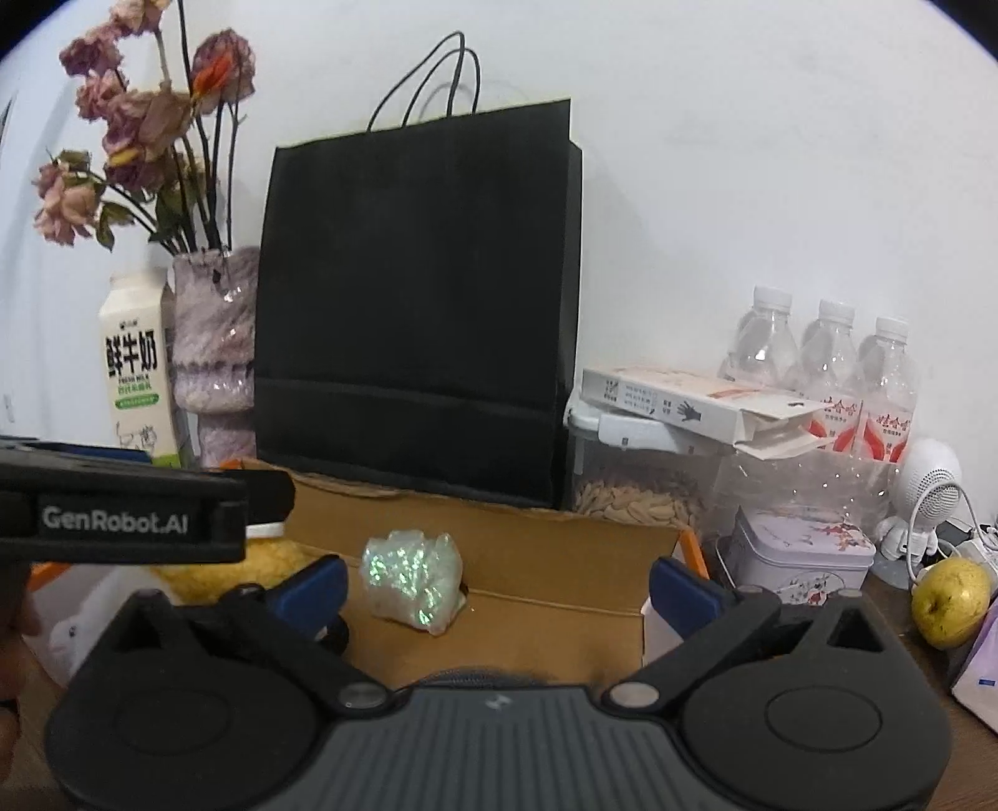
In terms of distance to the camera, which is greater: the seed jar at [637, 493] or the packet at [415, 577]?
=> the seed jar
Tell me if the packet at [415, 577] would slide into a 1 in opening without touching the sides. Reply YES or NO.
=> NO
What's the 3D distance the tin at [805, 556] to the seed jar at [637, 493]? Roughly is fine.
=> 5 in
